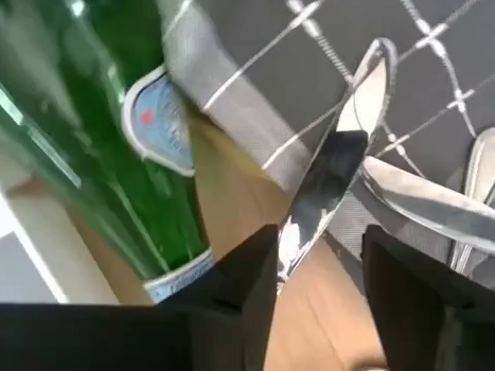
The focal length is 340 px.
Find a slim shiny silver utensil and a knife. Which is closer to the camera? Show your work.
Slim shiny silver utensil: pixel (341, 152), depth ≈ 13.8 cm
Knife: pixel (442, 210), depth ≈ 15.8 cm
Comparison: 13.8 < 15.8
Answer: slim shiny silver utensil
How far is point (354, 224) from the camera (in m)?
0.155
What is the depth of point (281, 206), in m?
0.169
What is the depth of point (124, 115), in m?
0.112
